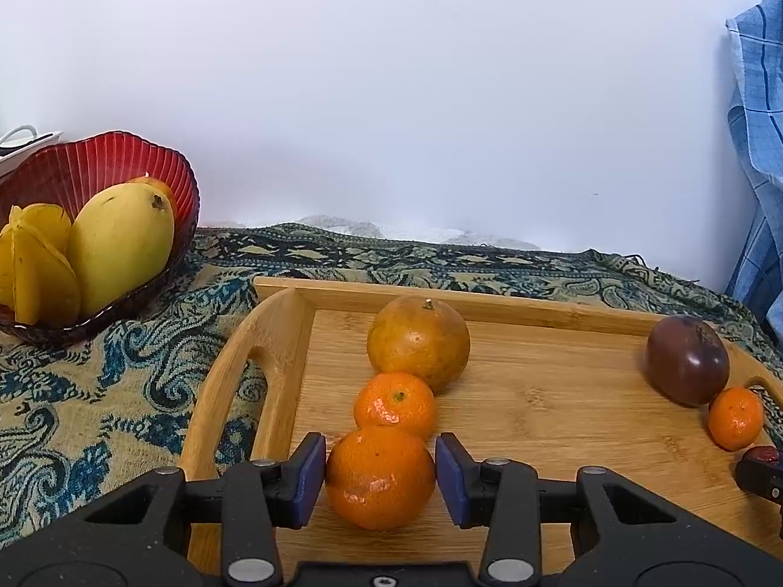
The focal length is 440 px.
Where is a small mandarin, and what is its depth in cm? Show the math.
Position in the image: (395, 407)
Endpoints: (358, 394), (437, 412)
Size in the image = sqrt((437 - 358)^2 + (412 - 394)^2) = 81 px
Real size: about 3.6 cm
Depth = focal length * real size / size in the image = 440 * 3.6 / 81 = 19.6 cm
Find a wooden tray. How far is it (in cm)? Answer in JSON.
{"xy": [552, 412], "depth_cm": 23.0}
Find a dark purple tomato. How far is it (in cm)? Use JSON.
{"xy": [687, 360], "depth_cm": 22.6}
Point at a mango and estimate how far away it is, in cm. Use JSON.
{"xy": [120, 243], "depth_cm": 24.5}
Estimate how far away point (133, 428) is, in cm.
19.4
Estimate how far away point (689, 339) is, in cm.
23.0
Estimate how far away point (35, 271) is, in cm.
20.7
